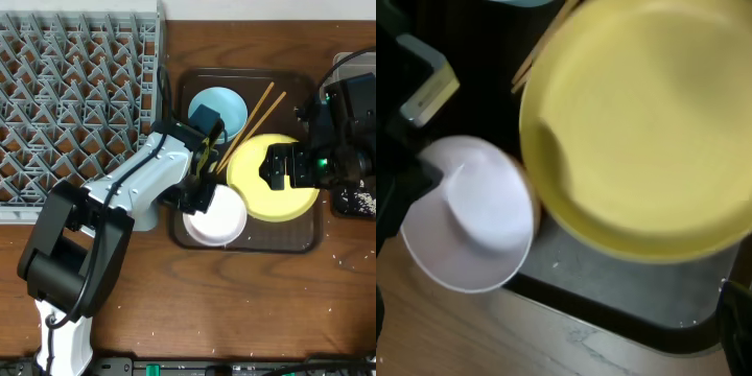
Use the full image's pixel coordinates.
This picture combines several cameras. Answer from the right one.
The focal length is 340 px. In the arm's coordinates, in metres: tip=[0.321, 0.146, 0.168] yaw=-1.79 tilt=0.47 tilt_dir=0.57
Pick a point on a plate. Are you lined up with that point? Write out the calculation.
Plate: at (668, 120)
Going straight down, the gripper lands at: (624, 210)
Offset right in the picture: about 0.029 m
Offset up in the picture: about 0.066 m
Picture right, in the arm's axes = (cos(yaw), sin(yaw)) = (cos(-1.79), sin(-1.79)) = (-0.217, -0.976)
Picture up, in the arm's axes = (-sin(yaw), cos(yaw)) = (0.976, -0.217)
Move = offset right * picture right + offset up * picture up = 0.029 * (-0.217, -0.976) + 0.066 * (0.976, -0.217) = (0.058, -0.043) m
Target = tip + move = (0.321, 0.146) + (0.058, -0.043) = (0.379, 0.103) m
Length of the move = sqrt(0.058^2 + (-0.043)^2) = 0.072 m
Lined up (within 0.02 m)? 0.072 >= 0.02, so no
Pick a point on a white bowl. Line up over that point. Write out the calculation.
White bowl: at (470, 213)
Going straight down, the gripper lands at: (624, 210)
Offset right in the picture: about -0.137 m
Offset up in the picture: about -0.012 m
Picture right, in the arm's axes = (cos(yaw), sin(yaw)) = (cos(-1.79), sin(-1.79)) = (-0.217, -0.976)
Picture up, in the arm's axes = (-sin(yaw), cos(yaw)) = (0.976, -0.217)
Move = offset right * picture right + offset up * picture up = -0.137 * (-0.217, -0.976) + (-0.012) * (0.976, -0.217) = (0.018, 0.136) m
Target = tip + move = (0.321, 0.146) + (0.018, 0.136) = (0.339, 0.282) m
Length of the move = sqrt(0.018^2 + 0.136^2) = 0.137 m
Lined up before the move (within 0.02 m)? 0.137 >= 0.02, so no
